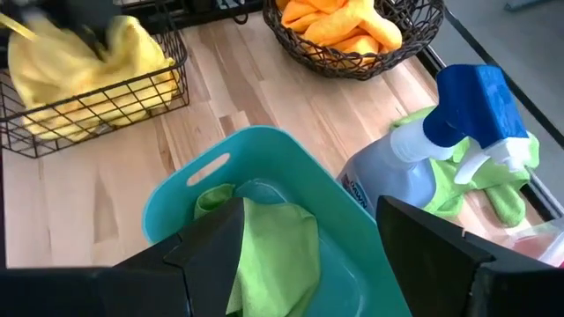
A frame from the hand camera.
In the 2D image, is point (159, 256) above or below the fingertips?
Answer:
below
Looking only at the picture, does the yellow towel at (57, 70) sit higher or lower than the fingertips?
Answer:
higher
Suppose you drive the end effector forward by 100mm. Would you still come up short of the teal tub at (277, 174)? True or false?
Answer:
true
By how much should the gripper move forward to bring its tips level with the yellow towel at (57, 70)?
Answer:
about 305mm
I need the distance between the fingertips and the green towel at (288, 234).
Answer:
about 275mm
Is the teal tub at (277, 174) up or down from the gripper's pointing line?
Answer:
down
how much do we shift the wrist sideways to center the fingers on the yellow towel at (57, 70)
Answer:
left 323mm
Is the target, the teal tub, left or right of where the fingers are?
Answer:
left
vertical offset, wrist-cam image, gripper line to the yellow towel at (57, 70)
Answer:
up 35mm
